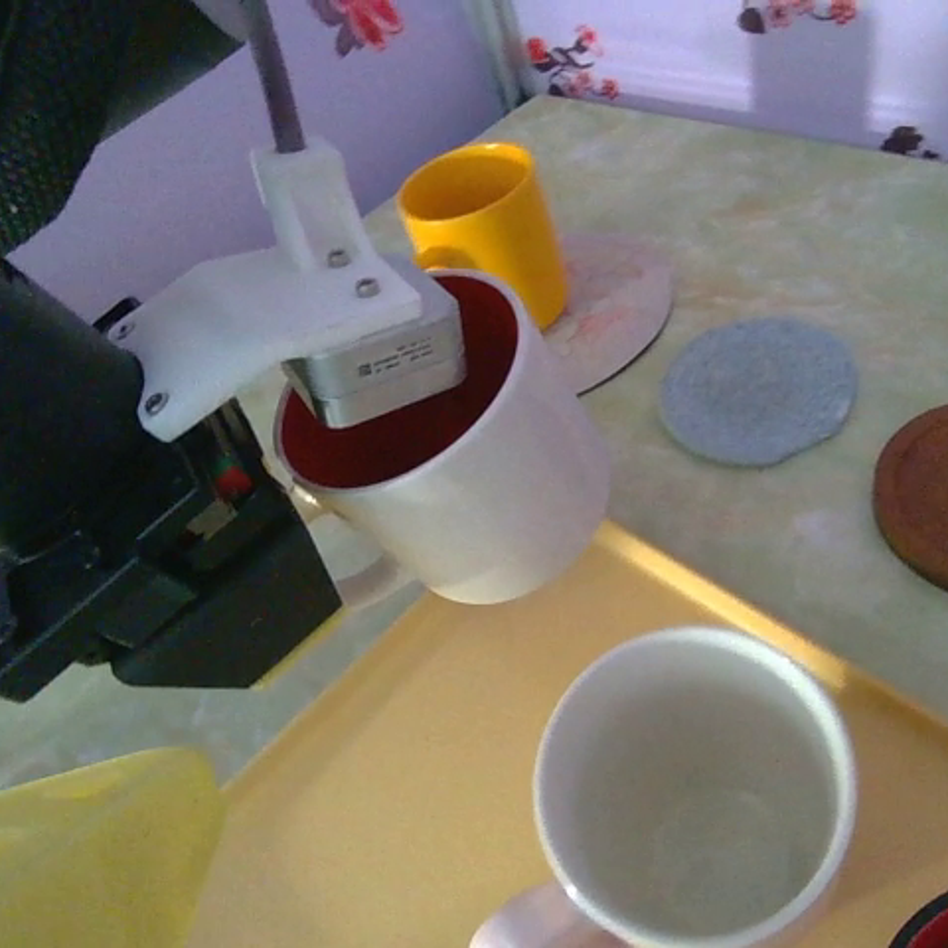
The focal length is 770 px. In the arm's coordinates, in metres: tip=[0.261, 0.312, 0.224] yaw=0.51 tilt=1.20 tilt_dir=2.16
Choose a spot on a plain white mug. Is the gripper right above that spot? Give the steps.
Plain white mug: pixel (696, 792)
Going straight down, the gripper lands: below the image
Offset right in the image ≈ -0.006 m
Offset up in the image ≈ 0.071 m
Image right, in the arm's axes = (cos(yaw), sin(yaw)) = (cos(0.51), sin(0.51)) = (0.873, 0.488)
Image up, in the arm's axes = (-sin(yaw), cos(yaw)) = (-0.488, 0.873)
Move = offset right · image right + offset up · image up = -0.006 · (0.873, 0.488) + 0.071 · (-0.488, 0.873) = (-0.040, 0.059) m
New position = tip + move = (0.261, 0.312) + (-0.040, 0.059) = (0.221, 0.371) m
Distance to move = √((-0.040)² + 0.059²) = 0.071 m
Lined up (within 0.02 m)? 0.071 ≥ 0.02, so no
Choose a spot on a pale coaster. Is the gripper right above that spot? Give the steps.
Pale coaster: pixel (617, 315)
Going straight down, the gripper lands: below the image
Offset right in the image ≈ -0.022 m
Offset up in the image ≈ 0.369 m
Image right, in the arm's axes = (cos(yaw), sin(yaw)) = (cos(0.51), sin(0.51)) = (0.873, 0.488)
Image up, in the arm's axes = (-sin(yaw), cos(yaw)) = (-0.488, 0.873)
Move = offset right · image right + offset up · image up = -0.022 · (0.873, 0.488) + 0.369 · (-0.488, 0.873) = (-0.199, 0.311) m
New position = tip + move = (0.261, 0.312) + (-0.199, 0.311) = (0.062, 0.623) m
Distance to move = √((-0.199)² + 0.311²) = 0.369 m
Lined up (within 0.02 m)? 0.369 ≥ 0.02, so no
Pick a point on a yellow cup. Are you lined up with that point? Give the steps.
Yellow cup: pixel (476, 216)
Going straight down, the gripper lands: below the image
Offset right in the image ≈ -0.080 m
Offset up in the image ≈ 0.345 m
Image right, in the arm's axes = (cos(yaw), sin(yaw)) = (cos(0.51), sin(0.51)) = (0.873, 0.488)
Image up, in the arm's axes = (-sin(yaw), cos(yaw)) = (-0.488, 0.873)
Move = offset right · image right + offset up · image up = -0.080 · (0.873, 0.488) + 0.345 · (-0.488, 0.873) = (-0.238, 0.262) m
New position = tip + move = (0.261, 0.312) + (-0.238, 0.262) = (0.023, 0.574) m
Distance to move = √((-0.238)² + 0.262²) = 0.354 m
Lined up (within 0.02 m)? 0.354 ≥ 0.02, so no
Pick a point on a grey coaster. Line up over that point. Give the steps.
Grey coaster: pixel (757, 388)
Going straight down, the gripper lands: below the image
Offset right in the image ≈ 0.051 m
Offset up in the image ≈ 0.279 m
Image right, in the arm's axes = (cos(yaw), sin(yaw)) = (cos(0.51), sin(0.51)) = (0.873, 0.488)
Image up, in the arm's axes = (-sin(yaw), cos(yaw)) = (-0.488, 0.873)
Move = offset right · image right + offset up · image up = 0.051 · (0.873, 0.488) + 0.279 · (-0.488, 0.873) = (-0.092, 0.268) m
New position = tip + move = (0.261, 0.312) + (-0.092, 0.268) = (0.169, 0.580) m
Distance to move = √((-0.092)² + 0.268²) = 0.283 m
Lined up before the move (within 0.02 m)? 0.283 ≥ 0.02, so no
